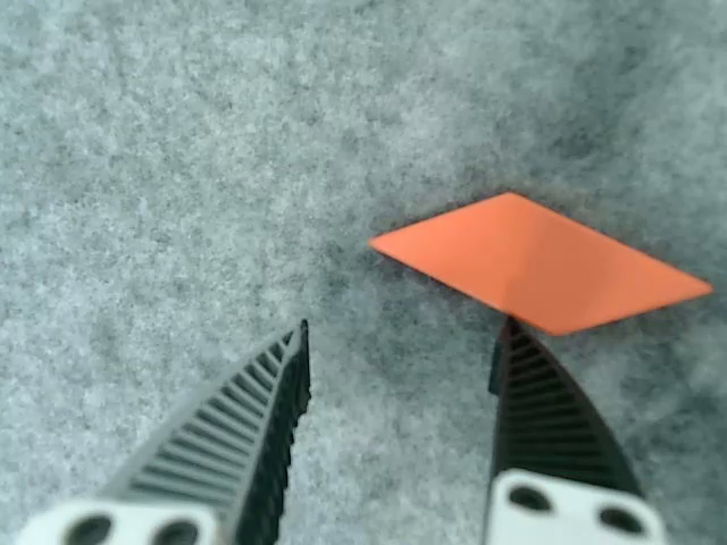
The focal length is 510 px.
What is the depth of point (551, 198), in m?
0.122
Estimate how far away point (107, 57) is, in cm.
13.0
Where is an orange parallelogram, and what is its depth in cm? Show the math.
Location: (514, 254)
Endpoints: (517, 317), (563, 217)
Size in the image = sqrt((563 - 517)^2 + (317 - 217)^2) = 110 px
True size: about 2.5 cm
Distance = focal length * true size / size in the image = 510 * 2.5 / 110 = 11.6 cm
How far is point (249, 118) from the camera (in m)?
0.129
